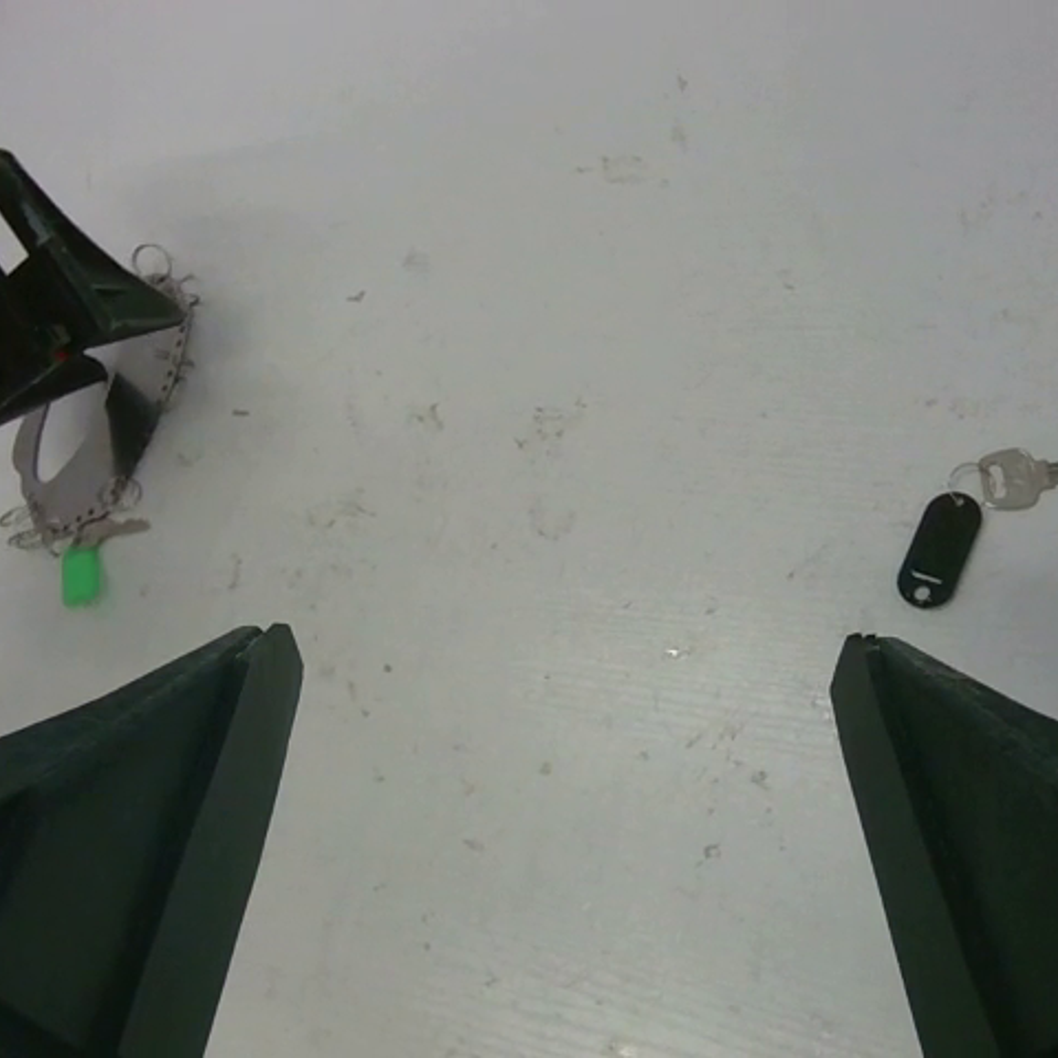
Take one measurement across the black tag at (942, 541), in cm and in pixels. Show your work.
Real span ~ 4.7 cm
Edges: (917, 604), (962, 494)
Apparent span = sqrt((962 - 917)**2 + (604 - 494)**2) = 119 px
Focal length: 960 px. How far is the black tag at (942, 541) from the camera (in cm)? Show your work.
Distance = focal length * real span / apparent span = 960 * 4.7 / 119 = 37.9 cm
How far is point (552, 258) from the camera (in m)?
0.489
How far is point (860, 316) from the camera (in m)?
0.419
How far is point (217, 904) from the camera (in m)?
0.117
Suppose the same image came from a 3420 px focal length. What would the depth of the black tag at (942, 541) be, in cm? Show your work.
Distance = focal length * real span / apparent span = 3420 * 4.7 / 119 = 135.1 cm
